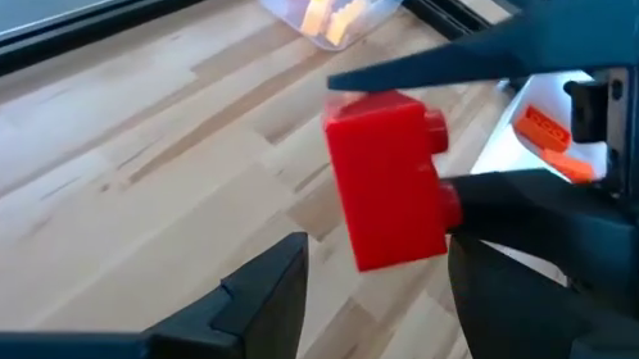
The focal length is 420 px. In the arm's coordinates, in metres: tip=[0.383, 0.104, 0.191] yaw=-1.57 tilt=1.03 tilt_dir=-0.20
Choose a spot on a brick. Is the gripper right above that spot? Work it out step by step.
Brick: pixel (386, 178)
Spot straight below the gripper: (386, 254)
Gap right in the image: about -0.007 m
Gap up in the image: about 0.011 m
Image right, in the arm's axes = (cos(yaw), sin(yaw)) = (cos(-1.57), sin(-1.57)) = (0.001, -1.000)
Image up, in the arm's axes = (-sin(yaw), cos(yaw)) = (1.000, 0.001)
Move = gap right * image right + gap up * image up = -0.007 * (0.001, -1.000) + 0.011 * (1.000, 0.001) = (0.011, 0.007) m
Target = tip + move = (0.383, 0.104) + (0.011, 0.007) = (0.394, 0.111) m
Length of the move = sqrt(0.011^2 + 0.007^2) = 0.013 m
Lined up (within 0.02 m)? 0.013 < 0.02, so yes
